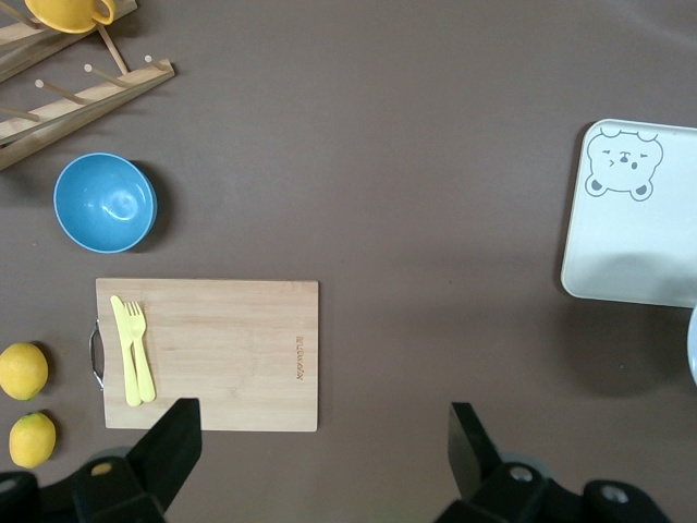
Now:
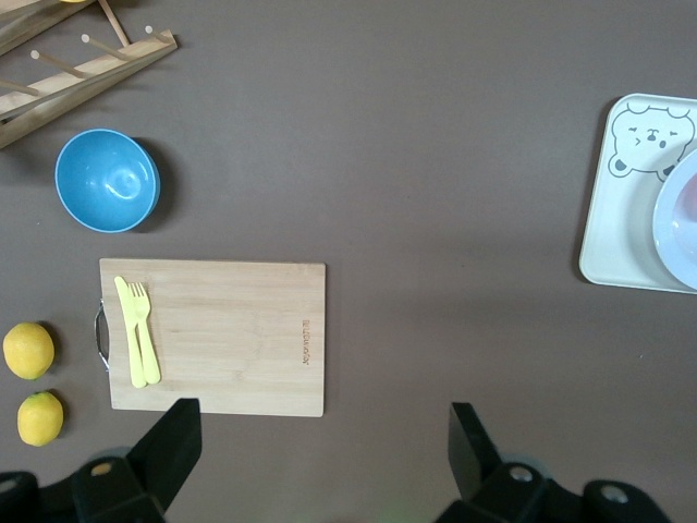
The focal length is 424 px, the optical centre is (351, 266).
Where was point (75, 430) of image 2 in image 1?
[68, 451]
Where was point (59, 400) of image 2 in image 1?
[52, 420]
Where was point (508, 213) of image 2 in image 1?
[492, 230]
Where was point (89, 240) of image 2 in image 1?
[85, 260]
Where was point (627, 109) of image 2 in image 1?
[601, 133]
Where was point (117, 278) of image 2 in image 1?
[112, 297]
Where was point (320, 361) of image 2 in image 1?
[314, 376]
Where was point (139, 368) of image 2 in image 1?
[134, 387]
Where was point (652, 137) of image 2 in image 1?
[625, 159]
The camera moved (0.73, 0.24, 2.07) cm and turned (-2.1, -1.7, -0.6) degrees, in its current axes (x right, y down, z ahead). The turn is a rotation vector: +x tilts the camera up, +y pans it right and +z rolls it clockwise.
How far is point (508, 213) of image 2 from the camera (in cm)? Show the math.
In image 1: (492, 230)
Lens distortion: small
Without the rotation = (492, 230) rotated by (2.1, 1.7, 0.6) degrees = (507, 215)
Shift in y = 215 - 213 = 2 px, too small to triangulate
Depth ≈ 60.5 cm
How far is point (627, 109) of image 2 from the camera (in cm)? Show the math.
In image 1: (601, 133)
Lens distortion: small
Without the rotation = (601, 133) rotated by (2.1, 1.7, 0.6) degrees = (623, 116)
Shift in y = 116 - 109 = 7 px, too small to triangulate
Depth ≈ 57.5 cm
